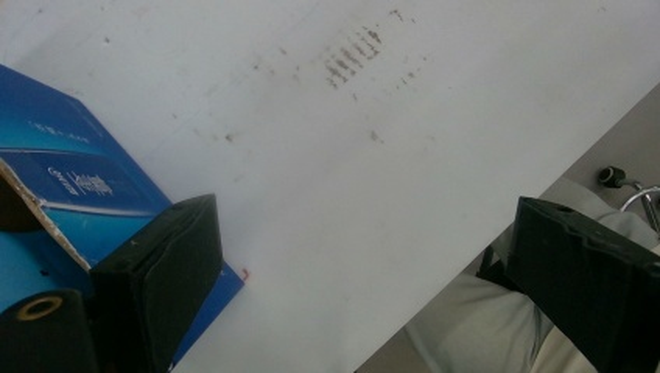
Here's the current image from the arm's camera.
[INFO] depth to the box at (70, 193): 19.9 cm
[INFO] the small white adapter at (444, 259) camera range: Not in the image
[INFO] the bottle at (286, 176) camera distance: Bottle not visible
